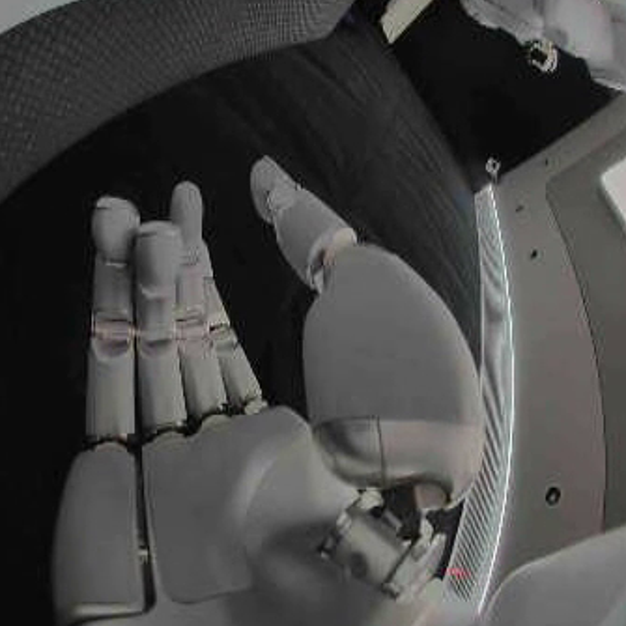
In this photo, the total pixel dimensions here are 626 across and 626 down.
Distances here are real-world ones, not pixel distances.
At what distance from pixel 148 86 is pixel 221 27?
0.385 ft

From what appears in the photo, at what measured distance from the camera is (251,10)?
9.20 inches

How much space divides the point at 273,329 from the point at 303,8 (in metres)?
0.561

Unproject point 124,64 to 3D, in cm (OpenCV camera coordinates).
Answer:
(-17.4, -18.6, 14.0)

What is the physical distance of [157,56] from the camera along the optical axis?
17.2 cm

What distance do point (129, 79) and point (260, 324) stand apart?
1.514 feet

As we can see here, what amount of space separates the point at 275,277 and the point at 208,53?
428 millimetres

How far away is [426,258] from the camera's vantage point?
3.748 ft

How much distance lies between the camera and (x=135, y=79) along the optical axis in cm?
16.9

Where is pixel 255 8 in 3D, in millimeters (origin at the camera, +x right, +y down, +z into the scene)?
(-67, -339, 235)

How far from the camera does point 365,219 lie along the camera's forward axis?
90.4 cm

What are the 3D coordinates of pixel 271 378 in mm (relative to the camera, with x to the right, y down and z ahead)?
(-90, 120, 561)

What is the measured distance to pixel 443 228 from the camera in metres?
1.369

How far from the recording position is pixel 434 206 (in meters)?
1.359

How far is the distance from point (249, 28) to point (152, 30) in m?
0.192

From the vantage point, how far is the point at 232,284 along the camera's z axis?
53.5cm

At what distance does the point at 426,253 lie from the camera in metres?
1.156

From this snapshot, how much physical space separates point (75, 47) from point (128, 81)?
84 millimetres
